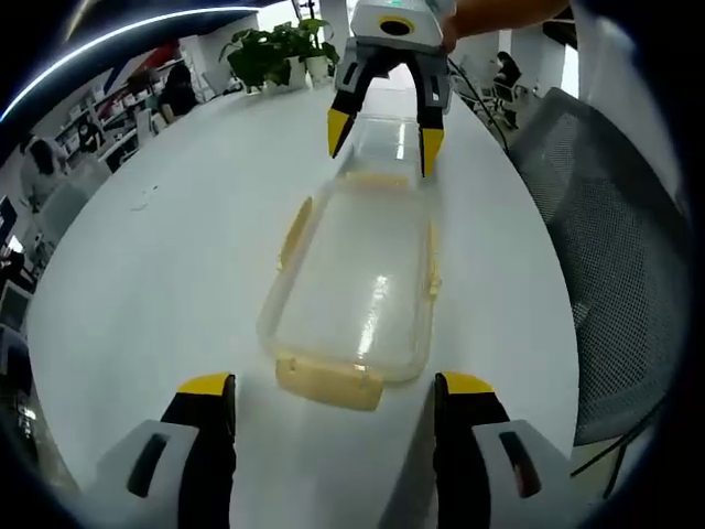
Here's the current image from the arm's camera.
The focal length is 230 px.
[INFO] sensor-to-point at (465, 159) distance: 10.2 inches
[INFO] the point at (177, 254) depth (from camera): 7.9 inches
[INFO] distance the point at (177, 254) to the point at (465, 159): 14.5 inches
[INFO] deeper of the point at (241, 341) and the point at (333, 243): The point at (333, 243)
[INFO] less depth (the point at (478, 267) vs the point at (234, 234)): The point at (478, 267)
